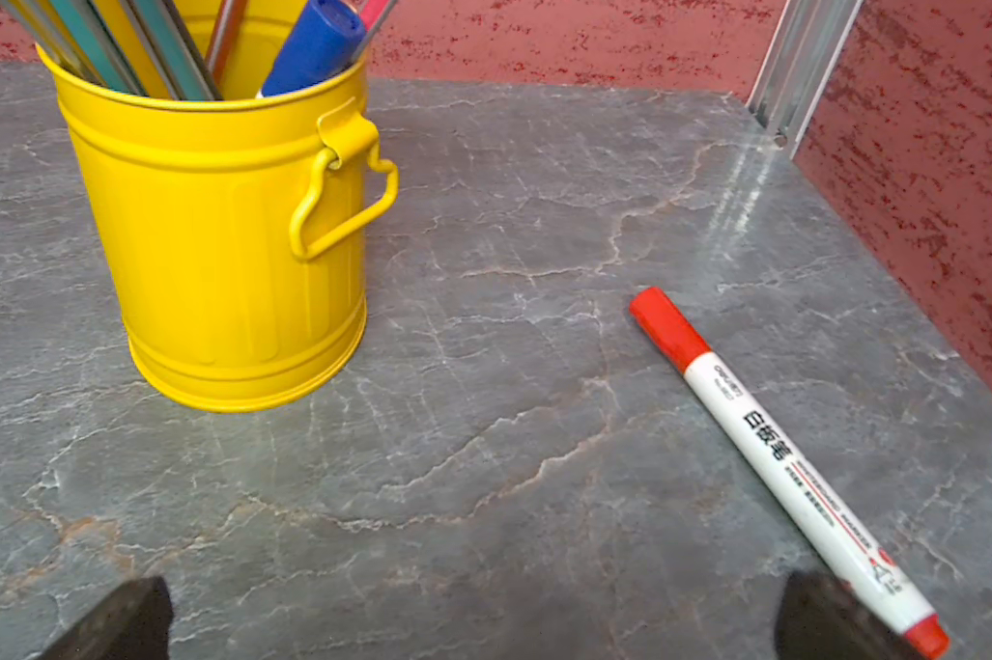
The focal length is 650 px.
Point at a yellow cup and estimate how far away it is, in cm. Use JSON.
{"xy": [222, 188], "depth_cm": 17.8}
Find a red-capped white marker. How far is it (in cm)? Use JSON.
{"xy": [828, 521], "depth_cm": 21.0}
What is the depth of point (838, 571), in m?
0.20
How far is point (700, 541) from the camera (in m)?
0.22
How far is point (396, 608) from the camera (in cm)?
19.0
